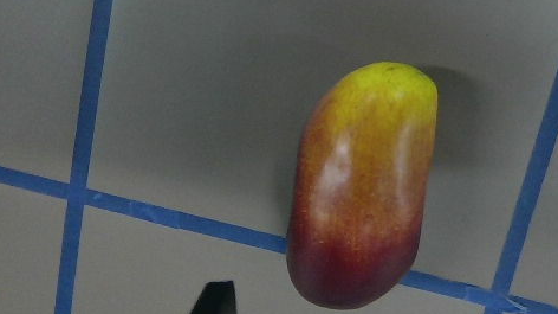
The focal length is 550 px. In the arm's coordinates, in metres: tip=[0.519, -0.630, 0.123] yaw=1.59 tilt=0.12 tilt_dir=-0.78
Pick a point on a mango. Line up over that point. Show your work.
Mango: pixel (368, 139)
Where the gripper would land: (400, 193)
Offset right in the image: about -0.014 m
Offset up in the image: about 0.024 m
Image right, in the arm's axes = (cos(yaw), sin(yaw)) = (cos(1.59), sin(1.59)) = (-0.019, 1.000)
Image up, in the arm's axes = (-sin(yaw), cos(yaw)) = (-1.000, -0.019)
Move = offset right * image right + offset up * image up = -0.014 * (-0.019, 1.000) + 0.024 * (-1.000, -0.019) = (-0.024, -0.014) m
Target = tip + move = (0.519, -0.630) + (-0.024, -0.014) = (0.495, -0.644) m
Distance to move = sqrt((-0.024)^2 + (-0.014)^2) = 0.028 m
Lined up before moving (within 0.02 m)? 0.028 >= 0.02, so no
